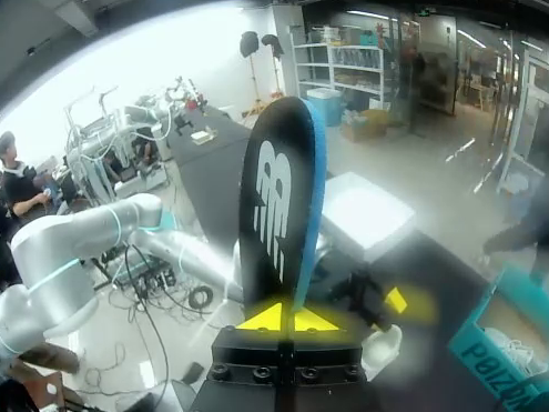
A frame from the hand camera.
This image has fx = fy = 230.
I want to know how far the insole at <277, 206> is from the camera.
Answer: approx. 4.9 inches
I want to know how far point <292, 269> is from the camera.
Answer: approx. 4.1 inches
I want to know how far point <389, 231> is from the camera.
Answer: approx. 27.1 inches
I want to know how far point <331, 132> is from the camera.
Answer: approx. 142.9 inches
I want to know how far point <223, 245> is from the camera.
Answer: approx. 35.9 inches
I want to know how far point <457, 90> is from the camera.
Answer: approx. 145.4 inches
